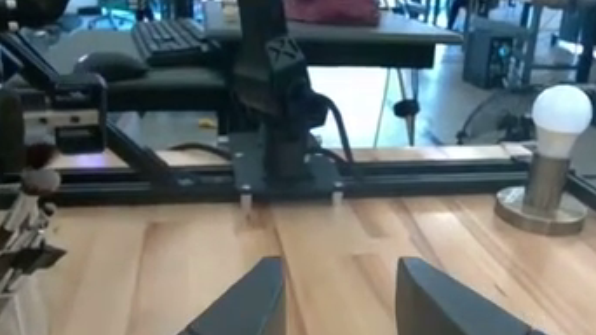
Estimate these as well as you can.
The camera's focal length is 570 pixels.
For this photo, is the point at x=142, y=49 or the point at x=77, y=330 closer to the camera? the point at x=77, y=330
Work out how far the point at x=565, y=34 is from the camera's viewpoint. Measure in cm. 467 centimetres
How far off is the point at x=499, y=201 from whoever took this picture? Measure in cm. 65 centimetres
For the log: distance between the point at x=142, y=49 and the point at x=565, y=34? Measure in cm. 447 centimetres
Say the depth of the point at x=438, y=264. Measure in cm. 55 centimetres
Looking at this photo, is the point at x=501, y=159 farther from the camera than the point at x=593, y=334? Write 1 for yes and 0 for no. 1
